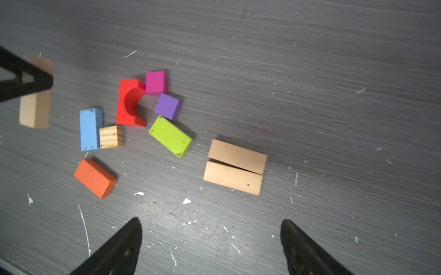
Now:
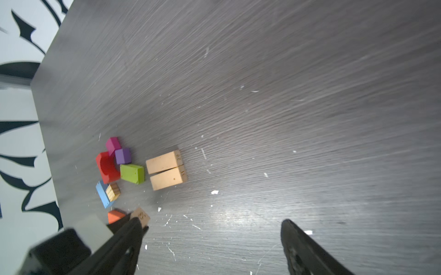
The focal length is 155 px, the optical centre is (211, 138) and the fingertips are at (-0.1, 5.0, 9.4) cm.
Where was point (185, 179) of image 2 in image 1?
[259, 191]
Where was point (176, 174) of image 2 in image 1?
[254, 182]
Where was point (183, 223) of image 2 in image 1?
[216, 235]
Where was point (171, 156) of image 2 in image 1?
[260, 159]
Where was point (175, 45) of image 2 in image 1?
[328, 51]
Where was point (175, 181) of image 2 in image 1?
[247, 189]
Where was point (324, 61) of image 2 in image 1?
out of view
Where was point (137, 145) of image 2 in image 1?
[198, 110]
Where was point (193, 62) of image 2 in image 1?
[340, 87]
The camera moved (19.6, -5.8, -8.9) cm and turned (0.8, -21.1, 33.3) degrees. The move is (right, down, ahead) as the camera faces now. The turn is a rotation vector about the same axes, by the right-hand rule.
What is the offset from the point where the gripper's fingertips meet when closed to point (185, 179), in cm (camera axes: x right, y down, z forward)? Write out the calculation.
Match in image 1: (259, 191)
Lens distortion: small
With the camera's turn undone = (259, 191) rotated by (-0.8, 21.1, -33.3) degrees = (361, 144)
Shift in x = 361 − 185 = 176 px
Pixels from centre = 361 − 211 = 150 px
Depth = (focal length × move right − pixels from centre × move ahead) / shift = (155 × 19.6 − 150 × (-8.9)) / 176 = (3038 − (-1335)) / 176 = 4373 / 176 = 24.8 cm
Right of the camera ≈ -4.3 cm
Down from the camera ≈ 6.2 cm
Offset = (right, down, depth) − fingertips = (-4.3, 6.2, 24.8) − (-0.1, 5.0, 9.4) = (-4.2, 1.2, 15.4) cm
Is that point where the fingertips would close? no
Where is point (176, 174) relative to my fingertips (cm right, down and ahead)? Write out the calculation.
Match in image 1: (254, 182)
Lens distortion: small
With the camera's turn undone = (254, 182) rotated by (-0.8, 21.1, -33.3) degrees = (347, 138)
Shift in x = 347 − 176 = 171 px
Pixels from centre = 347 − 211 = 136 px
Depth = (focal length × move right − pixels from centre × move ahead) / shift = (155 × 19.6 − 136 × (-8.9)) / 171 = (3038 − (-1210.4)) / 171 = 4248.4 / 171 = 24.8 cm
Right of the camera ≈ -5.7 cm
Down from the camera ≈ 5.5 cm
Offset = (right, down, depth) − fingertips = (-5.7, 5.5, 24.8) − (-0.1, 5.0, 9.4) = (-5.6, 0.5, 15.4) cm
Is that point where the fingertips would close? no
